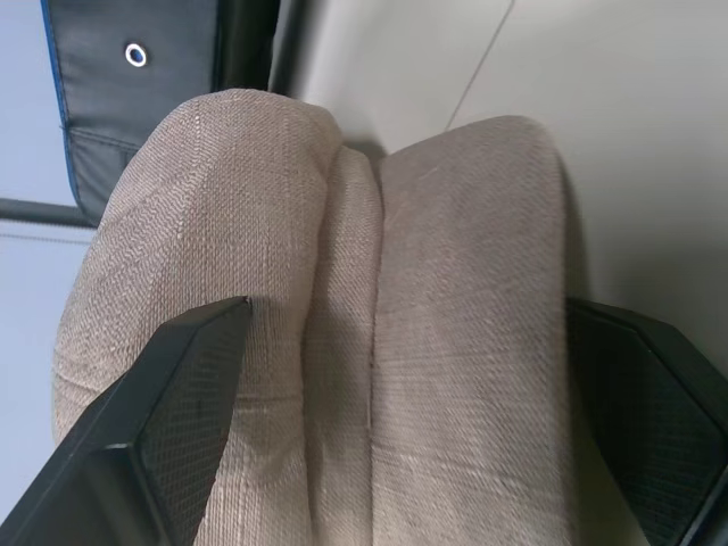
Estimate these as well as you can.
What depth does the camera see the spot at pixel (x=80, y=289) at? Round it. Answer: It's roughly 12 centimeters from the lens.
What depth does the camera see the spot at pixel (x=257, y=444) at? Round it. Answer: It's roughly 10 centimeters from the lens.
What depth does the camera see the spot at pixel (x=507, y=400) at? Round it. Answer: It's roughly 9 centimeters from the lens.
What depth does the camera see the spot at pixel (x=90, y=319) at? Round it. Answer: It's roughly 11 centimeters from the lens.
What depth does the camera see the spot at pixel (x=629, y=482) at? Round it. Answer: It's roughly 7 centimeters from the lens.
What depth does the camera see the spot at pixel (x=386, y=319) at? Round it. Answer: It's roughly 13 centimeters from the lens.
